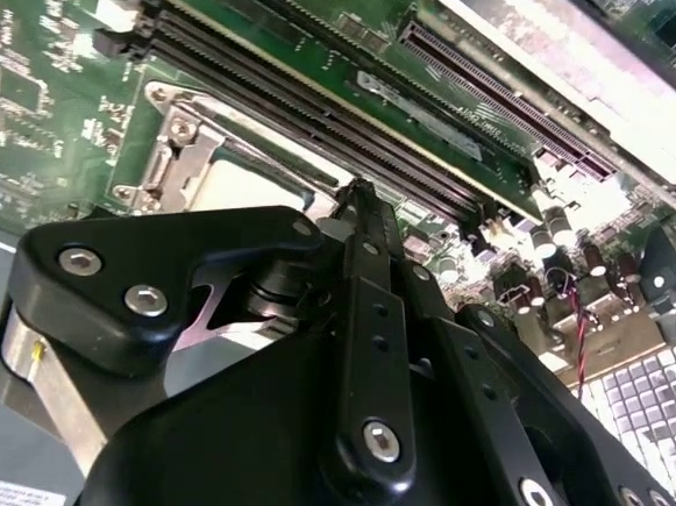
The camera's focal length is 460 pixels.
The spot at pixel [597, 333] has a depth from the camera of 0.21 meters.
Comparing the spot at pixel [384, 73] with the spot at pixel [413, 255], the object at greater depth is the spot at pixel [413, 255].
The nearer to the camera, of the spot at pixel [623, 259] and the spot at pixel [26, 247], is the spot at pixel [26, 247].
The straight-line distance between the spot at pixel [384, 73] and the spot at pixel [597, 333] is 0.16 meters.
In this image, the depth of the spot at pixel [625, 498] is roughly 0.08 meters.
